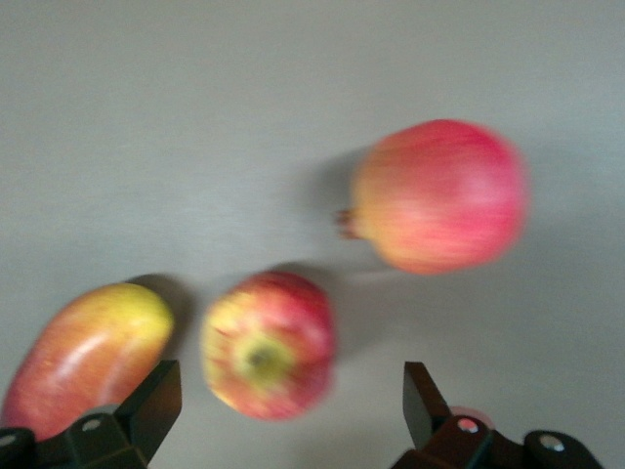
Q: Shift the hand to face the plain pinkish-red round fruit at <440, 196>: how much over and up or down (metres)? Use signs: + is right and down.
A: +0.061, -0.080
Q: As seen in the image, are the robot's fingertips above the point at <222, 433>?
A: yes
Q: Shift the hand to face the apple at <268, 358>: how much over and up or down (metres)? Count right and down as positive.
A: -0.011, -0.007
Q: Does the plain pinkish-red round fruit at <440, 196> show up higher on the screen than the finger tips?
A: yes
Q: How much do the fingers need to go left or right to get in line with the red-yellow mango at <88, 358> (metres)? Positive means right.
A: -0.107
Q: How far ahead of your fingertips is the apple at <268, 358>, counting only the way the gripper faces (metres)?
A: 0.009
